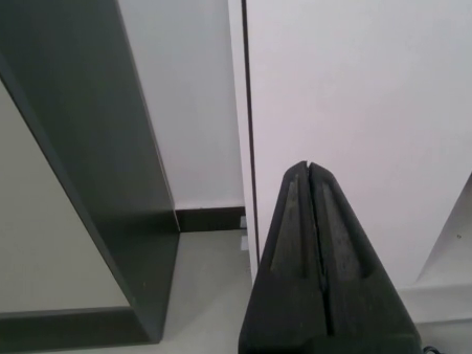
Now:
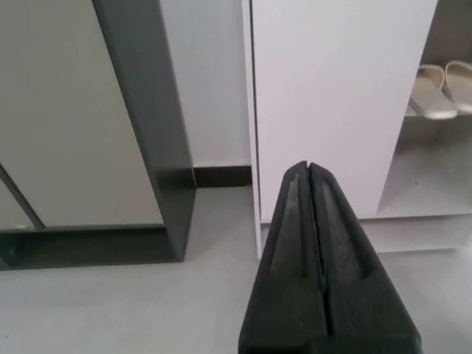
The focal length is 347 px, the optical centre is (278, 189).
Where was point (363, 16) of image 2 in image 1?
[431, 32]
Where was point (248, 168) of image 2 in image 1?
[244, 208]
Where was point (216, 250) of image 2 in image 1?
[203, 321]
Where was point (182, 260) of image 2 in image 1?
[160, 338]
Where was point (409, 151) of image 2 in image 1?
hidden
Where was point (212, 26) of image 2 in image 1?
[194, 38]
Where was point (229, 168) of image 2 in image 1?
[221, 208]
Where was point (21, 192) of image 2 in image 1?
out of view
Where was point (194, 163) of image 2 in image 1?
[175, 205]
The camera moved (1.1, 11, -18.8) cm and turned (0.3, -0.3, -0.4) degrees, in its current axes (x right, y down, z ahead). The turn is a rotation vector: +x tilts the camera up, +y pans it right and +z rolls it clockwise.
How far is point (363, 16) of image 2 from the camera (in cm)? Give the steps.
Match in image 1: (431, 32)
Lens distortion: small
With the camera's turn undone = (431, 32) rotated by (-0.3, 0.3, 0.4) degrees = (434, 35)
Parallax in x = 434 - 363 = 71 px
Pixels from centre = 434 - 278 = 156 px
Depth = (focal length * move right - pixels from centre * move ahead) / parallax = (347 * 1.1 - 156 * (-18.8)) / 71 = (381.7 - (-2932.8)) / 71 = 3314.5 / 71 = 46.7 cm
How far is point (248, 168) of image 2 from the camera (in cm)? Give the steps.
Match in image 1: (244, 208)
Lens distortion: small
With the camera's turn undone = (244, 208) rotated by (-0.3, 0.3, 0.4) degrees = (246, 210)
Parallax in y = 210 - 168 = 42 px
Pixels from centre = 210 - 189 = 21 px
Depth = (focal length * move down - pixels from centre * move ahead) / parallax = (347 * 11 - 21 * (-18.8)) / 42 = (3817 - (-394.8)) / 42 = 4211.8 / 42 = 100.3 cm
